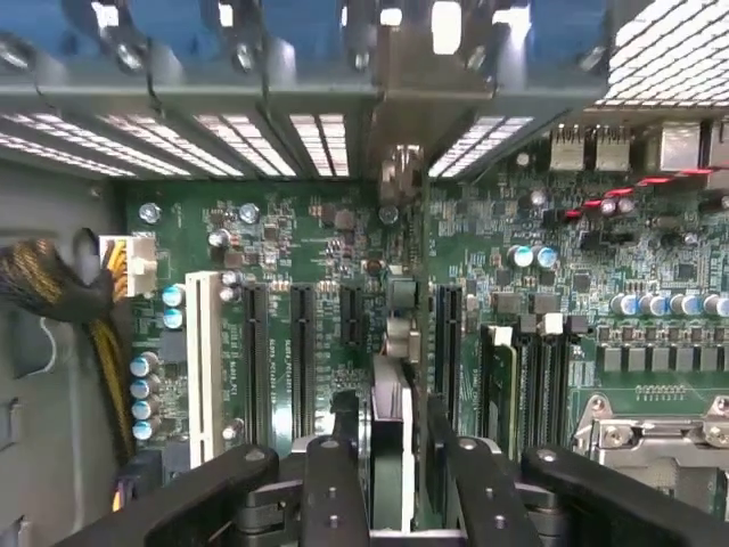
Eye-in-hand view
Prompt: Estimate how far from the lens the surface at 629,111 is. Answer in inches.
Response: It's about 6.0 in away.

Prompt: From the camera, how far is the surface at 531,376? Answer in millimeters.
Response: 190 mm.

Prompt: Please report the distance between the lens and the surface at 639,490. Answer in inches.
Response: Around 3.4 in.

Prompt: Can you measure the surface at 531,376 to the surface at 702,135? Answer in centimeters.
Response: My estimate is 11.1 cm.

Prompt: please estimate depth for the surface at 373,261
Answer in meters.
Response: Roughly 0.189 m.

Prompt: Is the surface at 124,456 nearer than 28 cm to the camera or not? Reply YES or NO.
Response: YES

